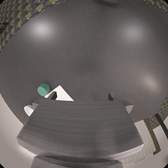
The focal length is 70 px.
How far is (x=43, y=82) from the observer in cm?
22.6

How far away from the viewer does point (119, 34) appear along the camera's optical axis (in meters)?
0.14

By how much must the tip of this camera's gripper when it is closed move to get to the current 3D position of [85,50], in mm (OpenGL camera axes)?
(7, 107, -37)

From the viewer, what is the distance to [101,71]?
0.639 ft

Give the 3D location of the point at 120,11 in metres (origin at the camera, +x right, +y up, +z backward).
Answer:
(0.100, 0.201, -0.106)

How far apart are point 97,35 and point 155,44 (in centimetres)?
21.0

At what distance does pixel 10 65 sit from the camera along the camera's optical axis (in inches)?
7.85

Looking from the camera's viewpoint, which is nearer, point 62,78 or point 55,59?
point 55,59

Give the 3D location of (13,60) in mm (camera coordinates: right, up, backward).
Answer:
(-298, 101, -188)

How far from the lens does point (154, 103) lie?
240mm

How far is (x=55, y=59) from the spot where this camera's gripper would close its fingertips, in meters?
0.13

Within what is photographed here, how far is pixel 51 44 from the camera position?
6.59 inches

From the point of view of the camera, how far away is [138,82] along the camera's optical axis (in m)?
0.20

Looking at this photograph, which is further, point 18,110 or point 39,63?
point 18,110

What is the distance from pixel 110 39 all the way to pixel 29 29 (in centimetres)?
25.6

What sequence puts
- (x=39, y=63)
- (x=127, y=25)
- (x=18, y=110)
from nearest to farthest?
(x=127, y=25) < (x=39, y=63) < (x=18, y=110)

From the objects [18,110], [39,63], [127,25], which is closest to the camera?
[127,25]

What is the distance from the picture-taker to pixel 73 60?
18.6 cm

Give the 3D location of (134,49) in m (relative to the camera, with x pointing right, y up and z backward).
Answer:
(0.145, 0.100, -0.154)

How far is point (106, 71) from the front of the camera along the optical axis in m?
0.19

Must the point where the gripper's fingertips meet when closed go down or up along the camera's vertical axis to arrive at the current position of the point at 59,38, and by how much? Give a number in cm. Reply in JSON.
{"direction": "up", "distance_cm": 14.4}

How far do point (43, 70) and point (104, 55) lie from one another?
7.45 inches

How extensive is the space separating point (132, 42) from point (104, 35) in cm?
8.5

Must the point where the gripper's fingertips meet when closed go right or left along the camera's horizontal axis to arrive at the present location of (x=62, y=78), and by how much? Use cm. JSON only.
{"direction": "left", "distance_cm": 6.3}

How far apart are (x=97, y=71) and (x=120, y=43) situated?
10.1cm

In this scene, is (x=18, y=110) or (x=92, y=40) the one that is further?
(x=18, y=110)

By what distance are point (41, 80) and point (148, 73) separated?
37.8 centimetres
